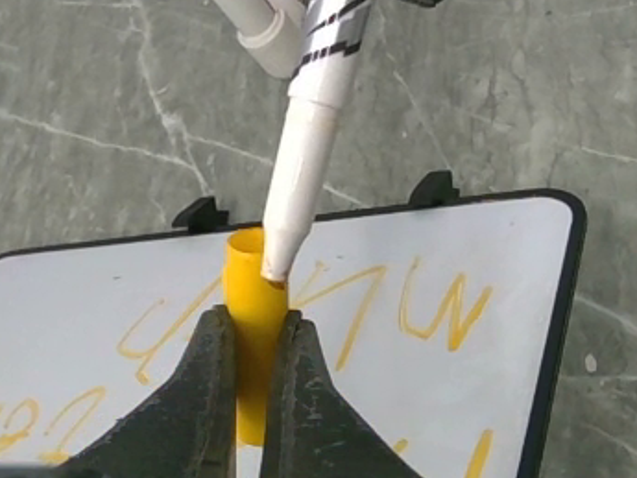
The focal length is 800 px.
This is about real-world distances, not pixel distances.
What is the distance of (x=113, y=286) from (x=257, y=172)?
11.7 cm

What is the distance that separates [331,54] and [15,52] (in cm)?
63.7

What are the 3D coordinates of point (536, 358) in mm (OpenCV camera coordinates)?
(79, 43, 290)

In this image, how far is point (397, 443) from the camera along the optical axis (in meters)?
0.283

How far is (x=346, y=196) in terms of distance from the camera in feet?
1.547

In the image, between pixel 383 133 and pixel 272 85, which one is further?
pixel 272 85

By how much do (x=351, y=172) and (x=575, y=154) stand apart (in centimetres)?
12.8

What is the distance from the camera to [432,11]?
49.7 cm

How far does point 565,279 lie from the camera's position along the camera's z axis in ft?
1.038

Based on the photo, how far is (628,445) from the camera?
0.352m

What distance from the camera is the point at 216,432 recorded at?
0.093m

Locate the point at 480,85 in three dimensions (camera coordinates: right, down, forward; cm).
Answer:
(9.3, -8.8, 46.1)

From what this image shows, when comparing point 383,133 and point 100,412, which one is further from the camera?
point 383,133

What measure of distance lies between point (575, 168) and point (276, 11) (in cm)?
20.1

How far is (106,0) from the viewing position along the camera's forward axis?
0.656 m

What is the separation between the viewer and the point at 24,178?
2.009ft

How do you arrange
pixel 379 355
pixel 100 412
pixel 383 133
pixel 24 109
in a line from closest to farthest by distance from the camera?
pixel 379 355
pixel 100 412
pixel 383 133
pixel 24 109
